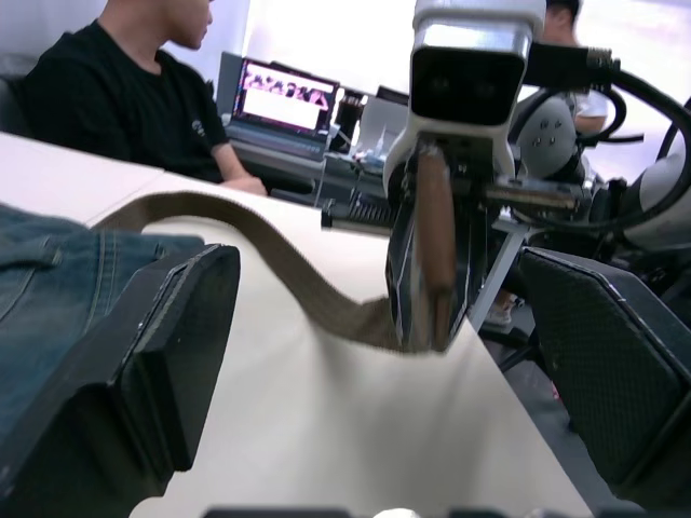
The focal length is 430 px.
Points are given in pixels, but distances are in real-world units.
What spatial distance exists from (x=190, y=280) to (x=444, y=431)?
246mm

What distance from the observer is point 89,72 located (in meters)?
0.824

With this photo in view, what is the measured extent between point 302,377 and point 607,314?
23.5 centimetres

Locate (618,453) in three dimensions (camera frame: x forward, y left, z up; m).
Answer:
(0.068, -0.044, -0.032)

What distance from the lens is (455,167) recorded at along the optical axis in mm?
184

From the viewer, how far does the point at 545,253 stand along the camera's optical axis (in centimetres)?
9.6

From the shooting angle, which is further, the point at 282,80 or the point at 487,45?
the point at 282,80

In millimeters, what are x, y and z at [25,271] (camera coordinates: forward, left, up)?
(278, 211, -9)

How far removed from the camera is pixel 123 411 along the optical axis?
57mm

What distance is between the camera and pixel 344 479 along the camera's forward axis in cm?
21.7

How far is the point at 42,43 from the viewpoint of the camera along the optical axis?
2.809 feet

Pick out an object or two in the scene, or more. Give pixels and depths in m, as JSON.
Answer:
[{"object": "laptop", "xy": [283, 99], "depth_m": 1.403}]

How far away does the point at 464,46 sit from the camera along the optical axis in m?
0.149

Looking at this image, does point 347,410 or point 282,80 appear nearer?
point 347,410

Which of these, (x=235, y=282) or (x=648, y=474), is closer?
(x=648, y=474)

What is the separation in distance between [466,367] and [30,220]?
1.298ft

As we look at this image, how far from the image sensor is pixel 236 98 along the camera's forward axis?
1.402m
